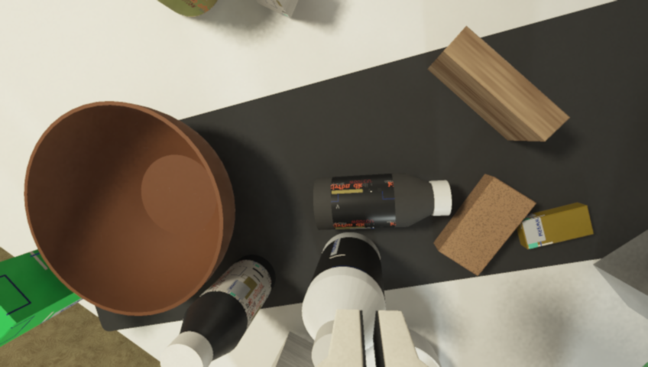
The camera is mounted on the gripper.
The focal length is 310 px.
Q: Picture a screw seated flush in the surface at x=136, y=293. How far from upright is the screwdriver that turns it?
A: Approx. 77°.
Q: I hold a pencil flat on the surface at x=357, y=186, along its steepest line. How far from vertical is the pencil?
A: Approx. 44°.
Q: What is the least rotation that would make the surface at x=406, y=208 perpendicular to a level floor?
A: Approx. 84°.
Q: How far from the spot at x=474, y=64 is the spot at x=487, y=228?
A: Approx. 13.6 centimetres.
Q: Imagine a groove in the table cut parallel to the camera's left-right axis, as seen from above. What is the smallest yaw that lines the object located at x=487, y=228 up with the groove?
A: Approx. 58°.
